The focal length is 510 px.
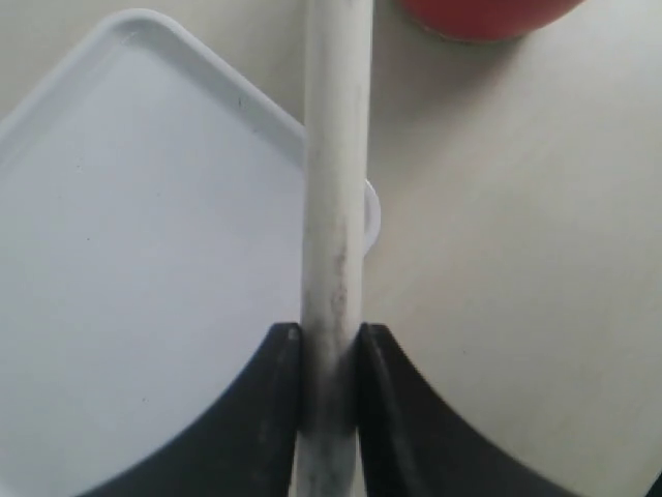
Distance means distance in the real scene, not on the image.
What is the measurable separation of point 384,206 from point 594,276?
0.421 feet

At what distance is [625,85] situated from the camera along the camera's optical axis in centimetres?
31.4

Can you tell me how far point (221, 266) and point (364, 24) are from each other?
197 mm

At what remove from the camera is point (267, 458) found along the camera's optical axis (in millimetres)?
67

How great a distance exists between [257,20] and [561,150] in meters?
0.196

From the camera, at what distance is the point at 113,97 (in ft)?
0.940

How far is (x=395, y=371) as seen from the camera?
0.093 m

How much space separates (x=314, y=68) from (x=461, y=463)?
78 mm

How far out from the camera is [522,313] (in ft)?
0.956

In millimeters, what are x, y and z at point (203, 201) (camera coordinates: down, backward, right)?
(-14, -284, -70)

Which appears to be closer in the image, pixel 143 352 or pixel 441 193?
pixel 143 352

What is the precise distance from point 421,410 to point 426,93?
0.823 ft

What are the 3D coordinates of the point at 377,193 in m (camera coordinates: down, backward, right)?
(-0.019, -0.294, 0.028)

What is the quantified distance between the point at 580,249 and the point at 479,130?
0.090 meters

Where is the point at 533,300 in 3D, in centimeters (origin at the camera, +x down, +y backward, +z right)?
(4.3, -29.3, 11.7)

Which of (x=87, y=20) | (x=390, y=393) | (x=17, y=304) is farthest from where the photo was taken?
(x=87, y=20)

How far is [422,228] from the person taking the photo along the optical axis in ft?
0.961

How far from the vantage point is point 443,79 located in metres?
0.305

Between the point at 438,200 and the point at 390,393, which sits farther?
the point at 438,200

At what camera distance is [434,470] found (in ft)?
0.211

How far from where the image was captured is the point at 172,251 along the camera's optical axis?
0.279 m

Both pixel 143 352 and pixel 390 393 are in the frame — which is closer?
pixel 390 393

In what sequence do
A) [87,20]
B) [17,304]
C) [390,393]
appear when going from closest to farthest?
1. [390,393]
2. [17,304]
3. [87,20]
